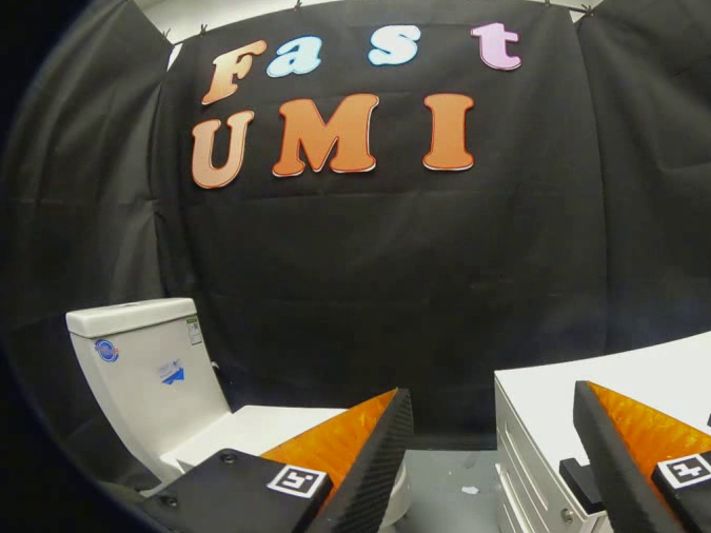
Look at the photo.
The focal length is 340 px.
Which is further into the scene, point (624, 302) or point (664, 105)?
Point (624, 302)
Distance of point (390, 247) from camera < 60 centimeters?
No
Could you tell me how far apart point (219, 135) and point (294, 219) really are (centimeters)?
Roughly 60.6 centimeters
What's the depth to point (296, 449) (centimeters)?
Roughly 10.7 centimeters
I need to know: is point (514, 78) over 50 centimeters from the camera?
Yes
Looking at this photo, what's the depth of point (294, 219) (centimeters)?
Roughly 127.7 centimeters
